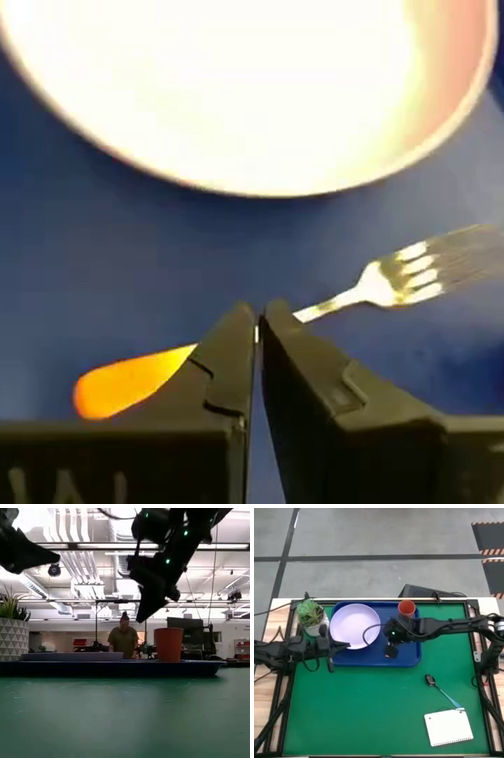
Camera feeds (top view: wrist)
For this image, is the spot at pixel (170, 205) less than 14 centimetres away from the camera? Write 1 for yes and 0 for no.
Answer:
0
Distance of the orange-handled fork at (391, 284) from camera < 11 centimetres? Write 1 for yes and 0 for no.
Answer:
0
Say whether the spot at pixel (18, 209) is located less than 30 centimetres from the camera that shot this. Write 1 for yes and 0 for no.
Answer:
1
Is the distance from the camera to the spot at pixel (494, 254) smaller than the distance from the camera to the spot at pixel (367, 385)? Write 1 for yes and 0 for no.
Answer:
0
Report the depth value at the spot at pixel (120, 67).
Answer:
21.7 centimetres
Give me the range from the camera to the spot at pixel (209, 297).
Answer:
20.1 centimetres
how far is the orange-handled fork at (391, 284) from the spot at pixel (367, 385) in real life
Answer:
16.1 centimetres
what depth is the spot at pixel (129, 282) at
Answer:
19.6 centimetres
